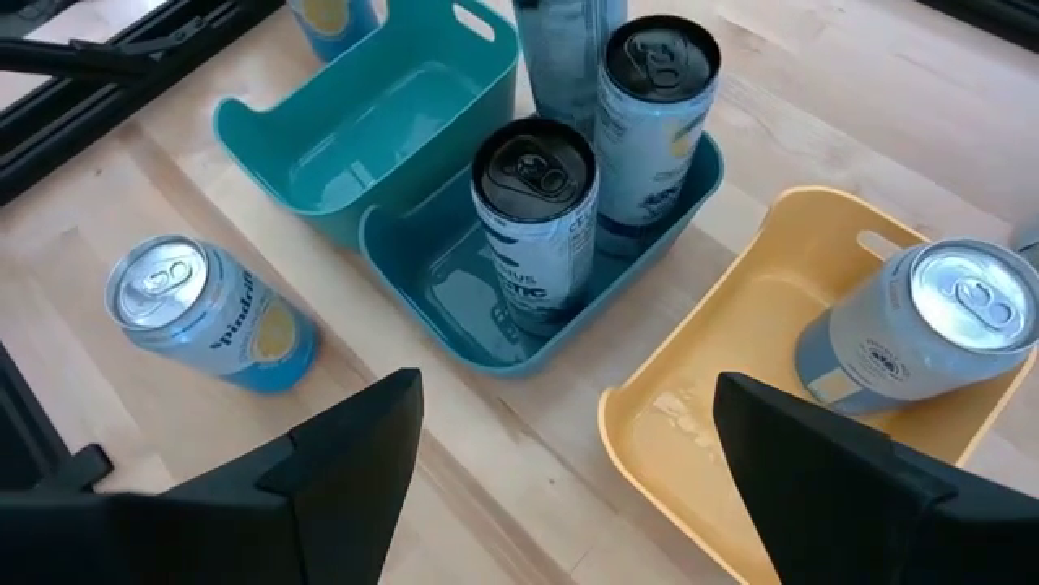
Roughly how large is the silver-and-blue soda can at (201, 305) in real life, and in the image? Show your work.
Real span ≈ 12.9 cm
Opposite edges: (113, 271), (317, 350)
Span in pixels = √((317 − 113)² + (350 − 271)²) = 219 px
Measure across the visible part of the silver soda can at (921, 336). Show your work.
Real span ≈ 6.7 cm
Opposite edges: (896, 254), (939, 392)
Span in pixels = √((939 − 896)² + (392 − 254)²) = 145 px
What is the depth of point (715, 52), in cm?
24.4
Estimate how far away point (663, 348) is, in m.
0.300
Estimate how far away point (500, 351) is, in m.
0.360
